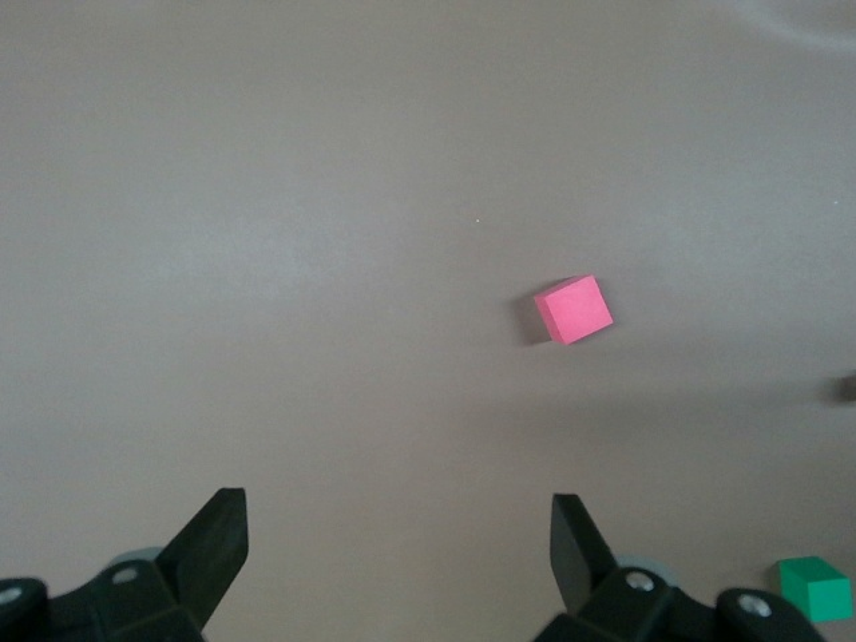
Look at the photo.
Using the camera on the wrist, should the hand be nudged up or down to point right at the pink cube at column 574, row 309?
Options: up | down
up
How far do the fingertips need to slide left or right to match up with the pink cube at column 574, row 309?
Options: 0.166 metres to the left | 0.166 metres to the right
0.166 metres to the right
Give the depth of the pink cube at column 574, row 309 relative to the camera.
Options: 0.571 metres | 0.382 metres
0.571 metres
